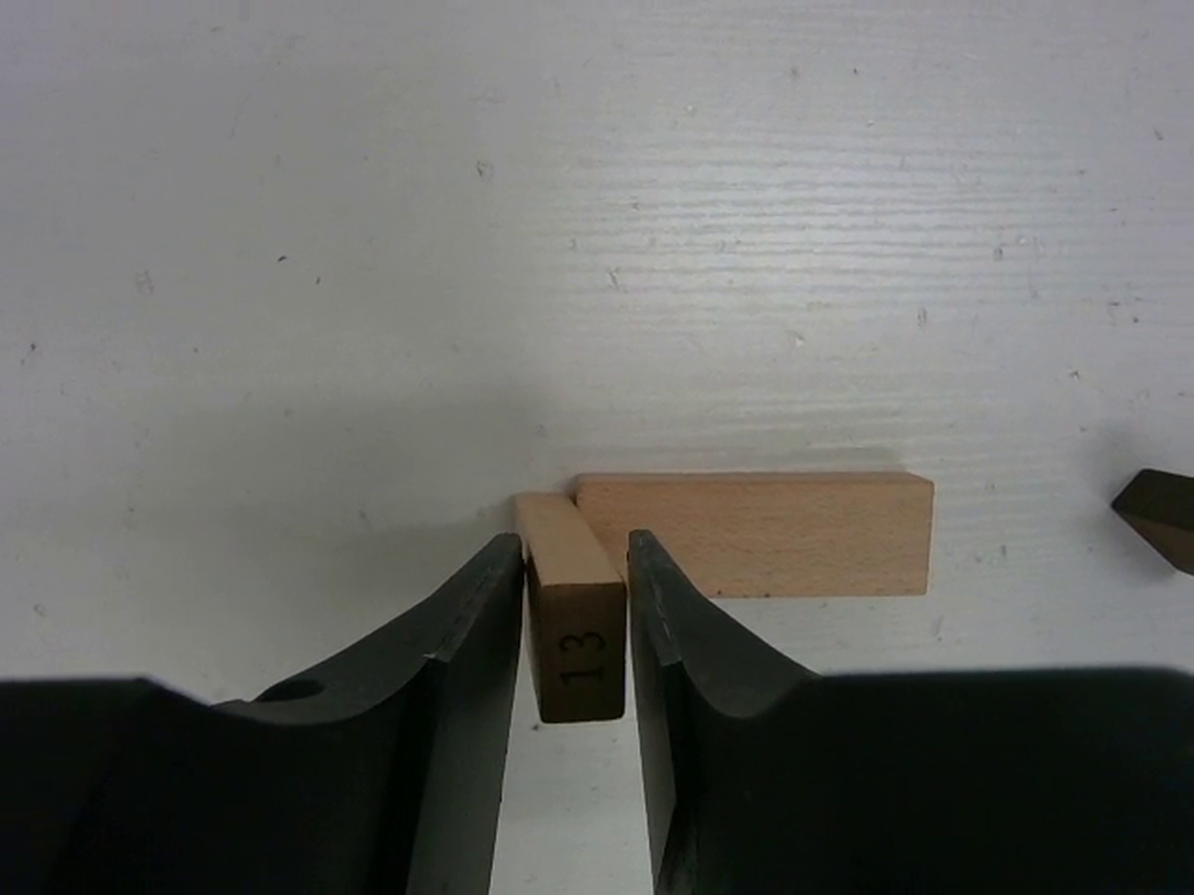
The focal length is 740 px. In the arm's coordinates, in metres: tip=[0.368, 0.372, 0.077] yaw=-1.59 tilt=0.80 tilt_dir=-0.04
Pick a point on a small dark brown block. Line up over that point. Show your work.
Small dark brown block: at (1153, 504)
Going straight down, the gripper lands at: (575, 548)
Offset right in the picture ≈ 0.151 m
Offset up in the picture ≈ 0.001 m
Picture right, in the arm's axes = (cos(yaw), sin(yaw)) = (cos(-1.59), sin(-1.59)) = (-0.019, -1.000)
Picture up, in the arm's axes = (-sin(yaw), cos(yaw)) = (1.000, -0.019)
Move = offset right × picture right + offset up × picture up = 0.151 × (-0.019, -1.000) + 0.001 × (1.000, -0.019) = (-0.002, -0.151) m
New position = tip + move = (0.368, 0.372) + (-0.002, -0.151) = (0.366, 0.221) m
Length of the move = √((-0.002)² + (-0.151)²) = 0.151 m
Already lined up (within 0.02 m)? 0.151 ≥ 0.02, so no
